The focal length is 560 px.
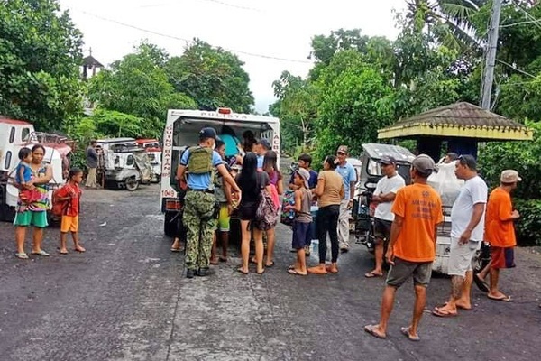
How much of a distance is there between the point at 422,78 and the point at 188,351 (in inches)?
516

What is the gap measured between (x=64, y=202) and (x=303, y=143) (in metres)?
31.5

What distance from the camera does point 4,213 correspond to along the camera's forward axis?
12.0 m

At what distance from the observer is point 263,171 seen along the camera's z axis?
8.02 metres

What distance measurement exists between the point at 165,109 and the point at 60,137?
56.3 feet

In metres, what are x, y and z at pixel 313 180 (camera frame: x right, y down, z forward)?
(0.74, -0.01, 9.77)

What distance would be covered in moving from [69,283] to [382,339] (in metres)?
3.89

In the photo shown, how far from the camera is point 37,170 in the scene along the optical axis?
8.43 meters

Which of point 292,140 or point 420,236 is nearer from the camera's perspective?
point 420,236

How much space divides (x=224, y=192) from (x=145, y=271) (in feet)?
5.14

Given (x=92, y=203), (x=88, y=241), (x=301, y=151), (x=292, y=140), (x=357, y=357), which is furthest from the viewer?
(x=292, y=140)

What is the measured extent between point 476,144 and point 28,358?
10.1 meters

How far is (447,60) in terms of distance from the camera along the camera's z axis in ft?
53.2

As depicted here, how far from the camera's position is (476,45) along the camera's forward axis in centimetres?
1973

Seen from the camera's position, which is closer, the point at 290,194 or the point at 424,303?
the point at 424,303

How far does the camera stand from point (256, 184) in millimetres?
7742

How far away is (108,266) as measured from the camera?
8047 mm

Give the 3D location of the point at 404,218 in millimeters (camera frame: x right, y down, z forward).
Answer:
(1308, 374, 5496)

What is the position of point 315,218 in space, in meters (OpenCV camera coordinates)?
(0.70, 0.60, 8.78)

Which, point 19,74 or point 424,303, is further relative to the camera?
point 19,74

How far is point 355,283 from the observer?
7.77 meters

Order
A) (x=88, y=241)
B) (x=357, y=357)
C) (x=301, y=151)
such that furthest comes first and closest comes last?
(x=301, y=151) → (x=88, y=241) → (x=357, y=357)

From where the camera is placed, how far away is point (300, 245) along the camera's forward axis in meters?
7.97
